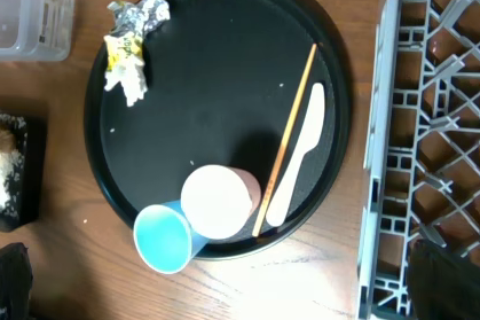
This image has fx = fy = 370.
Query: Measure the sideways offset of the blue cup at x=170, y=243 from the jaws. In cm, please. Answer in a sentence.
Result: Compared with the fingertips, the blue cup at x=170, y=243 sits off to the side by 5.8cm to the left.
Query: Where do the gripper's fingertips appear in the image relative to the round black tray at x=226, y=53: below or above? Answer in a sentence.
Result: The gripper's fingertips appear below the round black tray at x=226, y=53 in the image.
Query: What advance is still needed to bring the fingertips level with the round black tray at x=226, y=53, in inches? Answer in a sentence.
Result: For the fingertips to be even with the round black tray at x=226, y=53, the arm must advance 16.0in.
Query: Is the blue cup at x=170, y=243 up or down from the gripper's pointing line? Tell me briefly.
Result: Move down.
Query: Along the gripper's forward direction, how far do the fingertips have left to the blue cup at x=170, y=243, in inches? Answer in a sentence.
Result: Counting only the direction the gripper points, the blue cup at x=170, y=243 is ahead of the jaw tips by 10.4in.
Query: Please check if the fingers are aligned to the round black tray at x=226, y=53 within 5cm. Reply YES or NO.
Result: YES
